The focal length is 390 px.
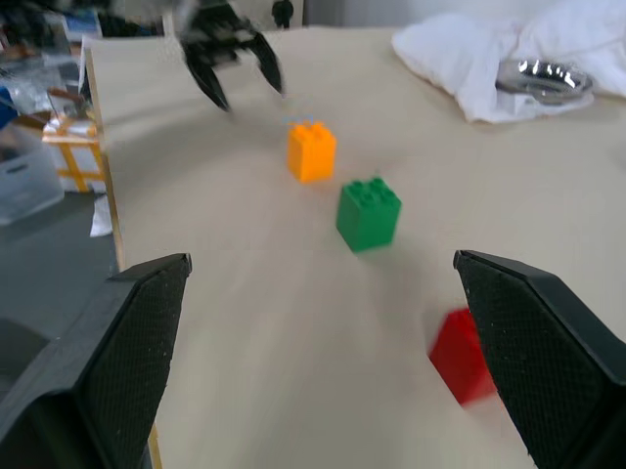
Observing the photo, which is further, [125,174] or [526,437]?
[125,174]

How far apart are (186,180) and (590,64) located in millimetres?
628

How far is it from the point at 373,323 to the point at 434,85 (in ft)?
1.557

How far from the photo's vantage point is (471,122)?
0.489 meters

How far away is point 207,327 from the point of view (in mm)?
232

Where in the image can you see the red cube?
(464, 358)

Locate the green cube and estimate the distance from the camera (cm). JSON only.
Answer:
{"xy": [369, 213], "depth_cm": 25.6}

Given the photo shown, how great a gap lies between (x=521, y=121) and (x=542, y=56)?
21.9 centimetres

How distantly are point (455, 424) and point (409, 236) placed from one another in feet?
0.483

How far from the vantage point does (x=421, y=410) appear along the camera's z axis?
0.194 meters

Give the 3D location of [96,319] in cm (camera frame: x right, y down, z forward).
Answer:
(-3.6, 1.5, 6.6)

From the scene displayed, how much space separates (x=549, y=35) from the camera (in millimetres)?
608

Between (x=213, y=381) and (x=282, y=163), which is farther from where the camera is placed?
(x=282, y=163)

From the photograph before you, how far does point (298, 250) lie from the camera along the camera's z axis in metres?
0.288

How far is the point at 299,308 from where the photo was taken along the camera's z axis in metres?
0.245

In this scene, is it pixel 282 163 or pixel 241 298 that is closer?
pixel 241 298

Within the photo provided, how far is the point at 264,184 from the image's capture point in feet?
1.162

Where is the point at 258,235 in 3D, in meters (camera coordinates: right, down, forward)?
(-0.037, 0.001, 0.300)

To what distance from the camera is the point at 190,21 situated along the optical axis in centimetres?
34.4
